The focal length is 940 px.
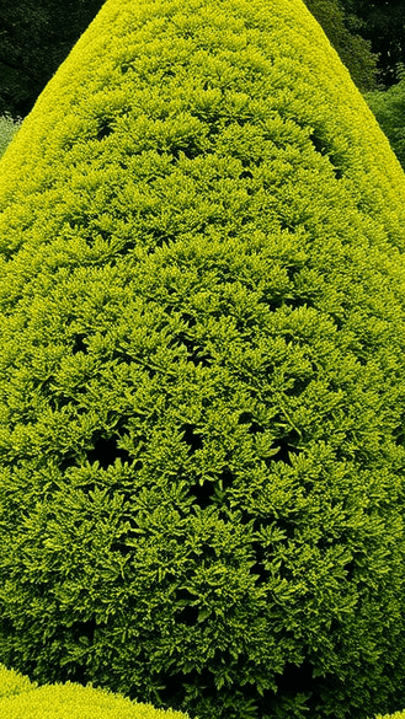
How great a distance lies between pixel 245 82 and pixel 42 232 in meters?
1.00

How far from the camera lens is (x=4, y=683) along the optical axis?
3.12m

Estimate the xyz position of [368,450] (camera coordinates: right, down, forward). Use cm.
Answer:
(56, 31, 327)

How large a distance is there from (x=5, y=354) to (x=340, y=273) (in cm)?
127

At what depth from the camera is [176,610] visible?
3095 mm

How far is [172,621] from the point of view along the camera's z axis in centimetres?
311

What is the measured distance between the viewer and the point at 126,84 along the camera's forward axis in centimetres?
374

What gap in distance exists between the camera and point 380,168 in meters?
3.94

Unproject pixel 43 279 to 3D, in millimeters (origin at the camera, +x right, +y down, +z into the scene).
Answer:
(-594, -299, 3492)

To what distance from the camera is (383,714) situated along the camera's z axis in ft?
10.9

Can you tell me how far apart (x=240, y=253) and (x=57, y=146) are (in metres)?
0.96

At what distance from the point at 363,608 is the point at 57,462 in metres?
1.13

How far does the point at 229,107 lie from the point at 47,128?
0.82 meters

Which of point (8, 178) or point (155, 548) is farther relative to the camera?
point (8, 178)

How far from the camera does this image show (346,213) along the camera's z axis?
3576 mm

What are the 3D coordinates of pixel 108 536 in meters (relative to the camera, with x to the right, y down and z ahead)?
(-0.31, 0.58, 3.13)

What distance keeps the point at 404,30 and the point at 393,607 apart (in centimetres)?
4699

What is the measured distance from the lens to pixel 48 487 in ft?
10.6

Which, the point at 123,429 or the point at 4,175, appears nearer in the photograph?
the point at 123,429

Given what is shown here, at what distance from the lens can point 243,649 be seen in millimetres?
3117
